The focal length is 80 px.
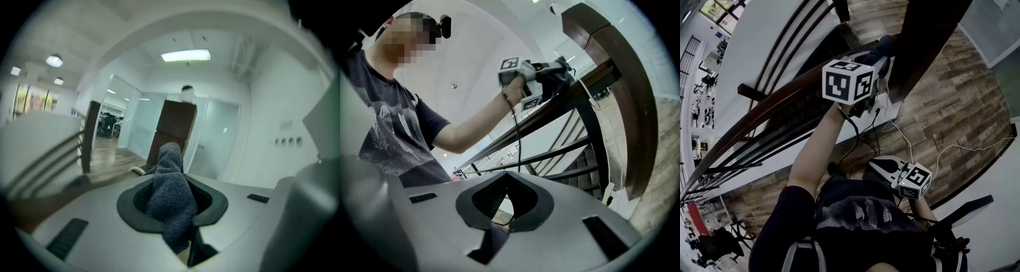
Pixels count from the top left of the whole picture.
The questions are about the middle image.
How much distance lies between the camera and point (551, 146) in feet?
5.81

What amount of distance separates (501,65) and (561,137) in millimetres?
1811

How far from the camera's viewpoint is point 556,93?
232 millimetres

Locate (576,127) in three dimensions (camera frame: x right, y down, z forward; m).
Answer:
(1.331, -0.119, 1.323)

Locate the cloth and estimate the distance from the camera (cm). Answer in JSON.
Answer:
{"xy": [561, 79], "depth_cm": 19.0}

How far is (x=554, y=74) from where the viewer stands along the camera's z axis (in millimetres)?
187

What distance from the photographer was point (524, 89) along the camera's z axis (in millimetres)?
210

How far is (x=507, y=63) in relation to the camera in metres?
0.19

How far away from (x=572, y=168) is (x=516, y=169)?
1861mm

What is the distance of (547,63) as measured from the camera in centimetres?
17.6

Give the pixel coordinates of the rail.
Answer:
(550, 114)

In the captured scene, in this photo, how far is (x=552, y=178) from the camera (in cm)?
45.5

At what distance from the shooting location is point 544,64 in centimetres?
17.8

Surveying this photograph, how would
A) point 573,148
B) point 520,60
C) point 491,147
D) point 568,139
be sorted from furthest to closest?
point 568,139, point 491,147, point 573,148, point 520,60

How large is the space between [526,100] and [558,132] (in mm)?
1709

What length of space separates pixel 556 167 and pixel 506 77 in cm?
229.3

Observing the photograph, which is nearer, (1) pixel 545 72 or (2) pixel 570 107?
(1) pixel 545 72

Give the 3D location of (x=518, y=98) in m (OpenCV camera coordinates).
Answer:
(0.027, -0.105, 0.223)

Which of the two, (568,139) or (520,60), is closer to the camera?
(520,60)
